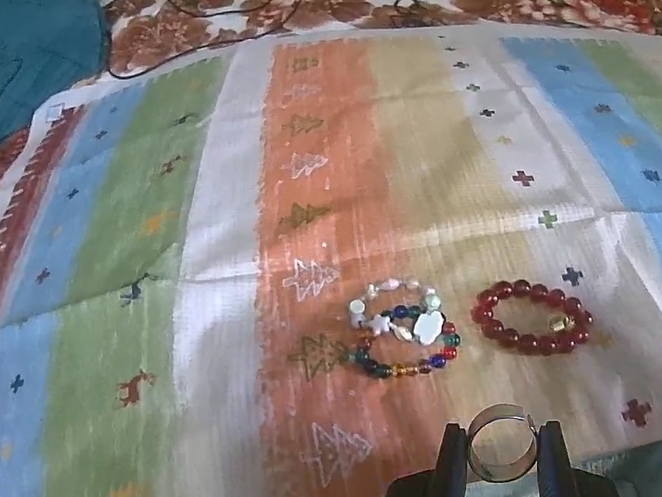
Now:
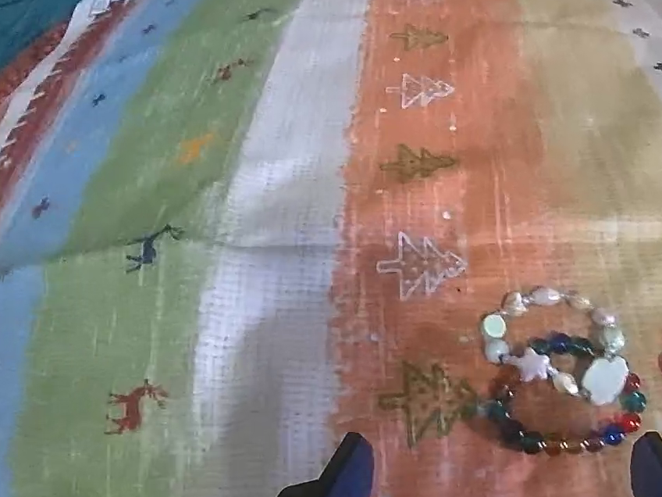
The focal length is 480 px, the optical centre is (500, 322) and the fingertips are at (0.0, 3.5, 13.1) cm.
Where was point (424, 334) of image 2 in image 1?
[314, 318]
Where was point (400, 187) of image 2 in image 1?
[294, 231]
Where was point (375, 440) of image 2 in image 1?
[286, 380]
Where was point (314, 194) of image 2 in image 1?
[239, 243]
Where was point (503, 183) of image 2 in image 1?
[360, 219]
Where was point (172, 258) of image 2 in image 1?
[151, 293]
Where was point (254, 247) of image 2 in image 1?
[204, 280]
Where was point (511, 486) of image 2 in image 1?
[372, 399]
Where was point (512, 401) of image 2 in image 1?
[370, 348]
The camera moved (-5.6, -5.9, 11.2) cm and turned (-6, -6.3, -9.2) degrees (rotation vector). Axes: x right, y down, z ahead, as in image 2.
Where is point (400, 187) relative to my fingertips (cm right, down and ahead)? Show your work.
In image 1: (294, 231)
Lens distortion: too large to triangulate
Depth by eye ≈ 24.0 cm
Right of the camera ≈ -5.2 cm
Down from the camera ≈ -7.1 cm
From the fingertips = (right, down, depth) − fingertips = (-5.2, -7.1, 24.0) − (0.0, 3.5, 13.1) = (-5.2, -10.6, 10.9) cm
Between the fingers? no
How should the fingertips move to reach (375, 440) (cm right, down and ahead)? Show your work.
In image 1: (286, 380)
Lens distortion: significant, but it mostly cancels in the depth
With the camera's turn undone = (286, 380) rotated by (6, 6.3, 9.2) degrees = (345, 299)
Disparity in y = 299 − 440 = -141 px
Pixels from centre = 299 − 322 = -23 px
Depth = (focal length × move down − pixels from centre × move ahead) / disparity = (480 × (-5.9) − (-23) × 11.2) / (-141) = (-2832 − (-257.6)) / (-141) = -2574.4 / (-141) = 18.3 cm
Right of the camera ≈ -5.0 cm
Down from the camera ≈ 4.7 cm
From the fingertips = (right, down, depth) − fingertips = (-5.0, 4.7, 18.3) − (0.0, 3.5, 13.1) = (-5.0, 1.2, 5.2) cm
Between the fingers? no
